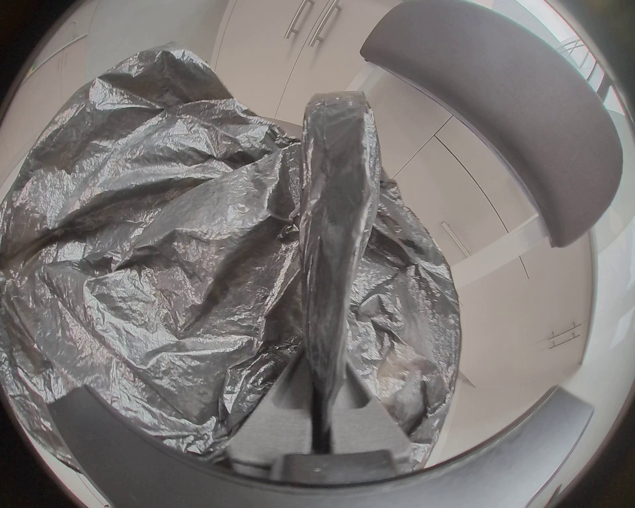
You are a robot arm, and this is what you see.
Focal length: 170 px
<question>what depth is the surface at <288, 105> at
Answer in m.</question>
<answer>Depth: 0.368 meters.</answer>
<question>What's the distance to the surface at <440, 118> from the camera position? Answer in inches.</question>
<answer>Somewhere near 9.2 inches.</answer>
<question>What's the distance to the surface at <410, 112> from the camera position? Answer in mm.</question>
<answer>Roughly 256 millimeters.</answer>
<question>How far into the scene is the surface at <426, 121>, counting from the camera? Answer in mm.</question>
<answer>It's about 251 millimeters away.</answer>
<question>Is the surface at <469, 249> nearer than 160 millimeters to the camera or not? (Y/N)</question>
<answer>N.</answer>
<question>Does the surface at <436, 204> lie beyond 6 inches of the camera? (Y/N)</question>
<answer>Y.</answer>
